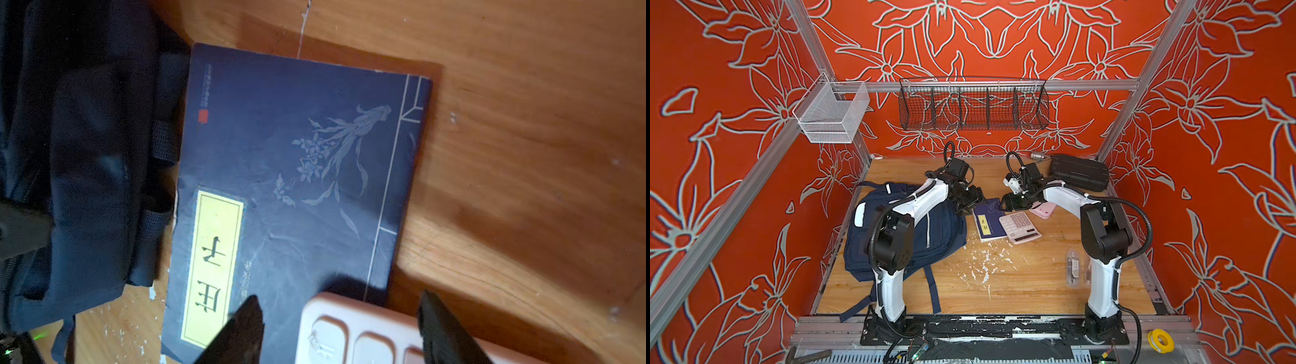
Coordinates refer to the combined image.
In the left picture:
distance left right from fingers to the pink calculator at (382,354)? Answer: Right by 0.7 inches.
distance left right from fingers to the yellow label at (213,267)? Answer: Left by 3.0 inches.
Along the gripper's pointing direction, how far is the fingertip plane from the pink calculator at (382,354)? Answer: 0.3 inches.
